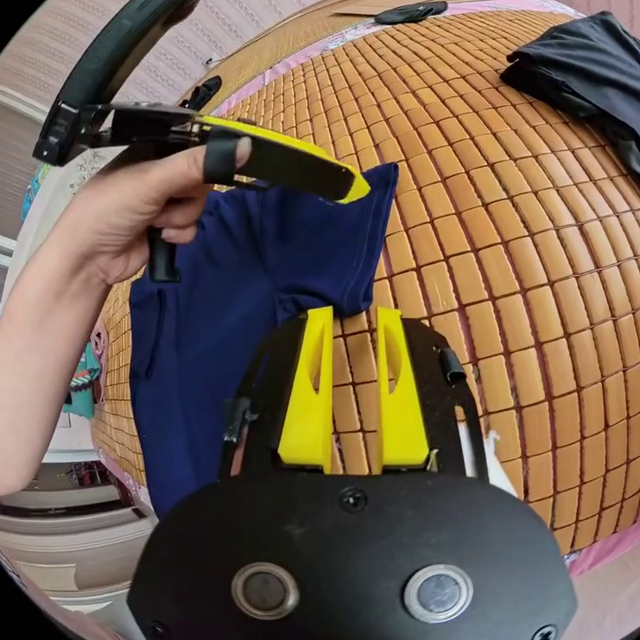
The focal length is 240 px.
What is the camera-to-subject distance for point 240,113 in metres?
0.398

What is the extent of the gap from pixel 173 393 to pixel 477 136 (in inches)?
19.40

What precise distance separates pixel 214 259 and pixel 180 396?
7.78 inches

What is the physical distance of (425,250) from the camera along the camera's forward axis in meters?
0.171

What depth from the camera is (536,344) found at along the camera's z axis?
4.69 inches

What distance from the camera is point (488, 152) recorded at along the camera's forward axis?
0.148m

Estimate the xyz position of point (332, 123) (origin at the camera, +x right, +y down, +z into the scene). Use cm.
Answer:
(0.8, -25.2, 24.9)

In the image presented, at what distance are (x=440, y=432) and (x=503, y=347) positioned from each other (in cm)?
11.6

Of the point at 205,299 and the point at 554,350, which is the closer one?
the point at 554,350

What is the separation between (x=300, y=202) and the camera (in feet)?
0.777

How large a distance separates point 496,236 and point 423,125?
5.85 inches

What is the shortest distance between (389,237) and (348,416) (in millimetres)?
151

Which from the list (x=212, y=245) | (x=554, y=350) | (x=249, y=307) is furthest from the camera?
(x=212, y=245)

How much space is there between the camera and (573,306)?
0.107m

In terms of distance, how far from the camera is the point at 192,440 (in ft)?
0.959

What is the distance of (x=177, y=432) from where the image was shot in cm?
31.2

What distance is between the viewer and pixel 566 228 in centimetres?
11.1

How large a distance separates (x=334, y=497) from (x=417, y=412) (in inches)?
1.39

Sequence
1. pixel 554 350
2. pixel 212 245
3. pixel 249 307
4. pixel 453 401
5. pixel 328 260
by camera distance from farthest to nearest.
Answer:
pixel 212 245, pixel 249 307, pixel 328 260, pixel 554 350, pixel 453 401

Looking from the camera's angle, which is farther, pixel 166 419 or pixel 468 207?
pixel 166 419

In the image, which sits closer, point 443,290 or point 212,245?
point 443,290

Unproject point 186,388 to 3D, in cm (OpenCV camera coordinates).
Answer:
(-18.8, 9.4, 30.7)

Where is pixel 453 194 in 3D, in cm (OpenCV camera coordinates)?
(10.8, -10.4, 16.3)
